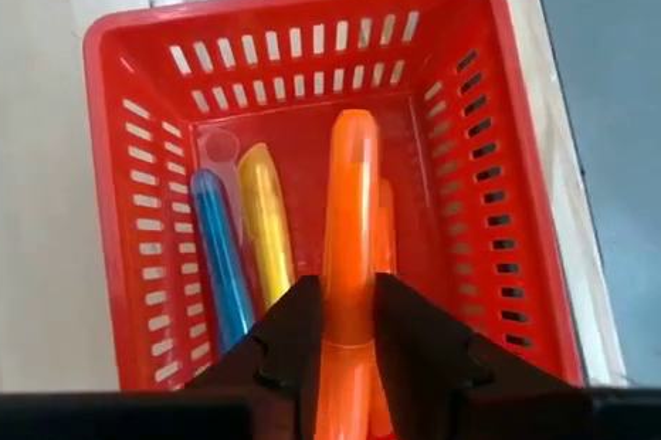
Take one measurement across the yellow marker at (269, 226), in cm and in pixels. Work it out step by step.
Physical span ≈ 1.6 cm
Edge pixels: (243, 230), (286, 224)
Apparent span = √((286 - 243)² + (230 - 224)²) = 43 px
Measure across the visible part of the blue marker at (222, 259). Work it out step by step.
Physical span ≈ 1.2 cm
Edge pixels: (205, 262), (240, 256)
Apparent span = √((240 - 205)² + (262 - 256)²) = 36 px
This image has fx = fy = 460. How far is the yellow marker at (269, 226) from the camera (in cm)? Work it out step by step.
Depth = focal length × physical span / apparent span = 460 × 1.6 / 43 = 17.1 cm
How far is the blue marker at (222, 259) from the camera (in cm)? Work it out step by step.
Depth = focal length × physical span / apparent span = 460 × 1.2 / 36 = 15.3 cm
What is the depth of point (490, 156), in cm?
13.1
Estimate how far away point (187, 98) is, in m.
0.15
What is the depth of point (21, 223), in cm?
17.5
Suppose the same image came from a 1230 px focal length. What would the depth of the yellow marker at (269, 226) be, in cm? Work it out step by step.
Depth = focal length × physical span / apparent span = 1230 × 1.6 / 43 = 45.8 cm
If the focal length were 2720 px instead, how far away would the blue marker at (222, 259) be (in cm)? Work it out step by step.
Depth = focal length × physical span / apparent span = 2720 × 1.2 / 36 = 90.7 cm
